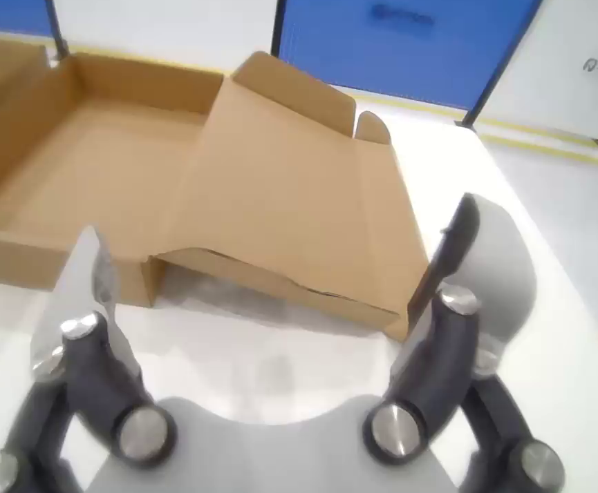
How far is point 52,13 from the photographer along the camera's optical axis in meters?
1.872

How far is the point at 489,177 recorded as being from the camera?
0.518m

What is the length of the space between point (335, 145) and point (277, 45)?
199.1 cm

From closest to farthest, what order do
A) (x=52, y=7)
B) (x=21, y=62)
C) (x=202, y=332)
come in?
(x=202, y=332) < (x=21, y=62) < (x=52, y=7)

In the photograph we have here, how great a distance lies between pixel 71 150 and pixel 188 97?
0.564 feet

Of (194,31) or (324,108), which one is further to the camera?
(194,31)

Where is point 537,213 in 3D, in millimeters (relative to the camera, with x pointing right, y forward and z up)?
(1444, 2039, 194)

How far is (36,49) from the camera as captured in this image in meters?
0.390

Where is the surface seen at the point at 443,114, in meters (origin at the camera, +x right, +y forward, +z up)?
(1.100, 2.488, 1.001)

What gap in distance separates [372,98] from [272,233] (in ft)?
7.883

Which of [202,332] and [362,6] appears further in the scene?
[362,6]

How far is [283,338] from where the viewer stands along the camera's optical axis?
28.9 centimetres

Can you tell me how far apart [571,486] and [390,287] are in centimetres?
20.3

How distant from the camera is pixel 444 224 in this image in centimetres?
42.8

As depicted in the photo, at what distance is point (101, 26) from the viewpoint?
1.954 meters

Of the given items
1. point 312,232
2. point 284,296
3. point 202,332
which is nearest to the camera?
point 284,296

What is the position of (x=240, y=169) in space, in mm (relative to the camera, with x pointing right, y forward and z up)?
(-61, 330, 78)

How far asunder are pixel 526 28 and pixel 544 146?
101.6cm

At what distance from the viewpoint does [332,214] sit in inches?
14.24

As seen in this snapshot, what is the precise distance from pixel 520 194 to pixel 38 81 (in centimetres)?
248.3

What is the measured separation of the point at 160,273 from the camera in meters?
0.276

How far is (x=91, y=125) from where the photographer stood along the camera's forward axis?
40.9cm

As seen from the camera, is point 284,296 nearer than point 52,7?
Yes
